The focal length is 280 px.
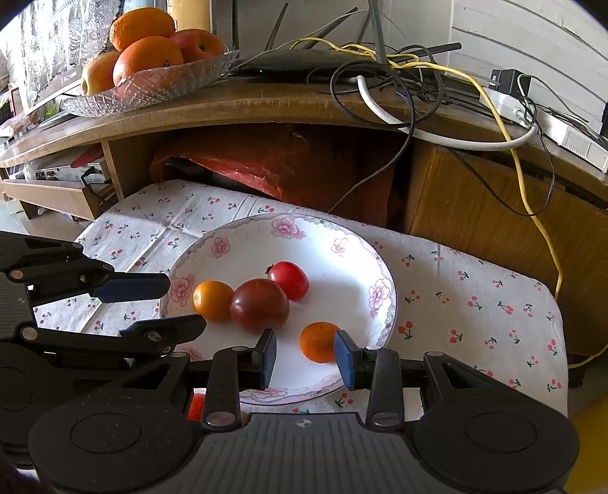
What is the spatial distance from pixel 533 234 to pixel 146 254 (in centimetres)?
41.2

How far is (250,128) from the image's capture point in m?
0.360

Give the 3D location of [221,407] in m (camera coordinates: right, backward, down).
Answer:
(-0.021, -0.061, 0.034)

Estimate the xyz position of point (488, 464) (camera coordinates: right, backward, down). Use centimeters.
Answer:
(3.3, -3.3, 3.5)

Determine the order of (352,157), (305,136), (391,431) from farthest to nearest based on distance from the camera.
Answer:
(352,157), (305,136), (391,431)

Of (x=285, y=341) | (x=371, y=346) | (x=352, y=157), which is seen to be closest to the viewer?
(x=371, y=346)

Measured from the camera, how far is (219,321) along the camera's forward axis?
0.209 metres

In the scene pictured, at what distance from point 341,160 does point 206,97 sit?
20.2cm

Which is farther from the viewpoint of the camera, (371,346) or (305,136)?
(305,136)

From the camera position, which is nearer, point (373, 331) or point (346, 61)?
point (373, 331)

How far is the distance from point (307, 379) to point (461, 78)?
54.6 centimetres

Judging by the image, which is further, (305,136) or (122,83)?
(305,136)

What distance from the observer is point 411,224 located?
0.286 metres

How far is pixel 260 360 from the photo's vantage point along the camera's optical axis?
106 millimetres

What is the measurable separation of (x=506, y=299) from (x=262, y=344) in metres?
0.236

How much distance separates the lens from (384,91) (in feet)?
0.755

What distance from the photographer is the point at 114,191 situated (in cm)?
34.0

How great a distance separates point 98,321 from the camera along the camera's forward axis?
8.30 inches

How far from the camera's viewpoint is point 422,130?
0.639 feet

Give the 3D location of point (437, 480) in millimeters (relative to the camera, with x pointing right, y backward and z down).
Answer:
(22, -33, 35)

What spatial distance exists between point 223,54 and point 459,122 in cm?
25.0

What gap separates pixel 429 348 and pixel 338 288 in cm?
9.1

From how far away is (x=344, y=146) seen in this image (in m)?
0.378
